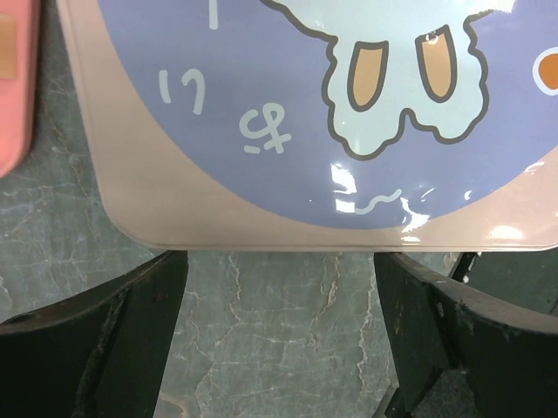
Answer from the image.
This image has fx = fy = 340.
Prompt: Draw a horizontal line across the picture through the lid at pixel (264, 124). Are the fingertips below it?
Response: yes

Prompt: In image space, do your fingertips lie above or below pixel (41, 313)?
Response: above

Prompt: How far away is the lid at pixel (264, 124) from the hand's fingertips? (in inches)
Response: 2.6

